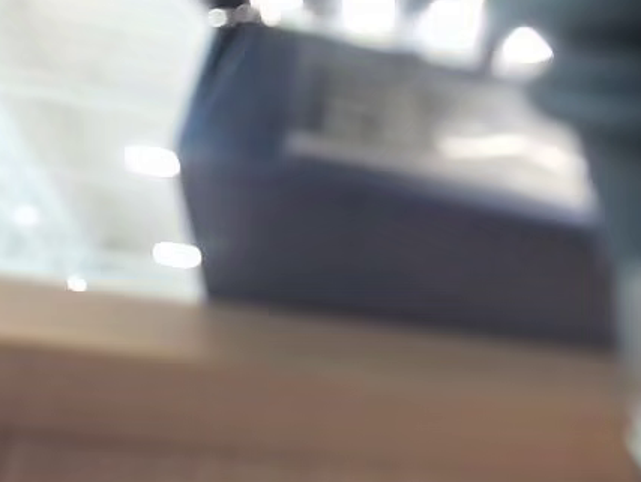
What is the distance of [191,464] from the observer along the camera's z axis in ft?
1.41

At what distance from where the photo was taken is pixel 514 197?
201 mm

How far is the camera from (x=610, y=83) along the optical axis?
0.213 feet

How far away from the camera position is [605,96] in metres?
0.07

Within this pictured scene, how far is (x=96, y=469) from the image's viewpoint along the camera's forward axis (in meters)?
0.43

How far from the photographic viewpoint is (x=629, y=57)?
0.06m

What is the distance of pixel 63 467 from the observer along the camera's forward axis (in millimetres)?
425

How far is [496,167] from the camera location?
0.701ft

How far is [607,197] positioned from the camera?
3.02 inches
